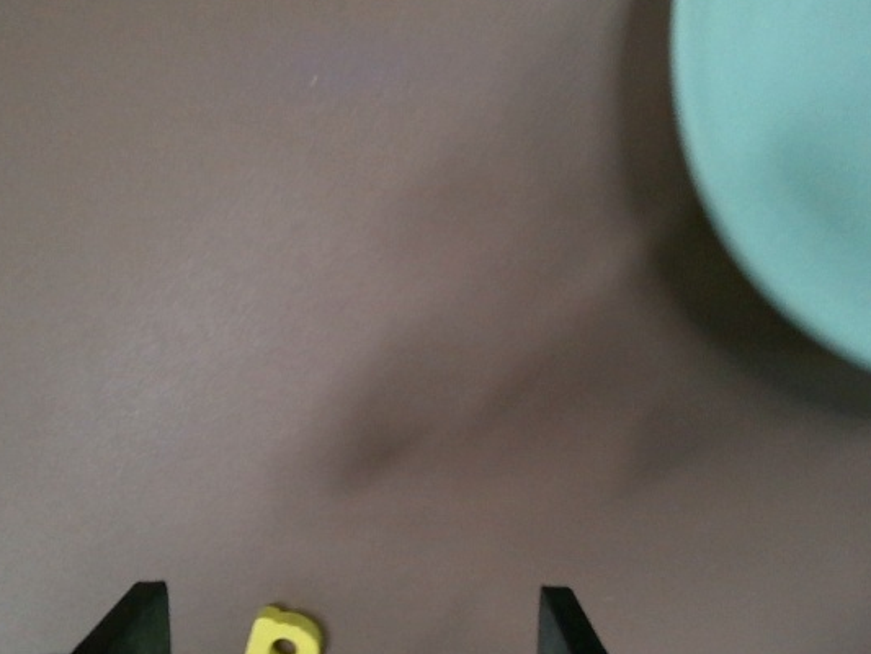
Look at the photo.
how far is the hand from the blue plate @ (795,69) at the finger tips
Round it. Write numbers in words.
seven inches
